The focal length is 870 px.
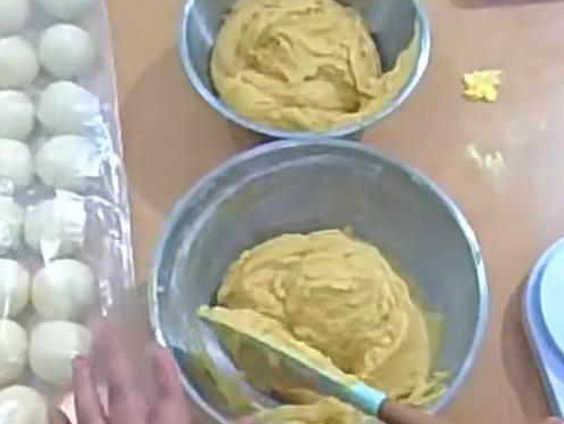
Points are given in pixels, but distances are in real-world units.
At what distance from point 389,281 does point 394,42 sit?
211 millimetres

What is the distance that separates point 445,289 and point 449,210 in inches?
2.20

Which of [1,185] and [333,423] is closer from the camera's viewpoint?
[333,423]

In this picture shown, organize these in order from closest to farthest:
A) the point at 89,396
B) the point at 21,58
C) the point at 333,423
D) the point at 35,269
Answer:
the point at 89,396, the point at 333,423, the point at 35,269, the point at 21,58

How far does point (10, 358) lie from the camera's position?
0.61 m

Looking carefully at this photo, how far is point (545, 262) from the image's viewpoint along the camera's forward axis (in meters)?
0.64

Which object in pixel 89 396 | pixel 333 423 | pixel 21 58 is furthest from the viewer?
pixel 21 58

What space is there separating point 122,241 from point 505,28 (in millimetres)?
392

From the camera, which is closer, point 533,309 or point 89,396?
point 89,396

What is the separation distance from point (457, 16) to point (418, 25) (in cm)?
11.1

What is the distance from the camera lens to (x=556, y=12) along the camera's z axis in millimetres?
799

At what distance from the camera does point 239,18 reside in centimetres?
72.5

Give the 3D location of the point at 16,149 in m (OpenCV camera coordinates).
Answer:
(-0.211, -0.050, 0.695)

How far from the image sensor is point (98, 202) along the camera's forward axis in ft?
2.19

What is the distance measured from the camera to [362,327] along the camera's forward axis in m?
0.59

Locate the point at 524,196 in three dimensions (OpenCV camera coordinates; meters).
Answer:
(0.198, -0.013, 0.709)

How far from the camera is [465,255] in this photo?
594 millimetres

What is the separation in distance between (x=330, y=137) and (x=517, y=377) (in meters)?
0.22

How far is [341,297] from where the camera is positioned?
602 mm

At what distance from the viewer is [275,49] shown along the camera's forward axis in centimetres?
69.5

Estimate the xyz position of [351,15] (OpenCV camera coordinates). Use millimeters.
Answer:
(57, -162, 727)

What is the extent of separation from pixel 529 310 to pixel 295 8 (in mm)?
303

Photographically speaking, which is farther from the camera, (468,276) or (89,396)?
(468,276)
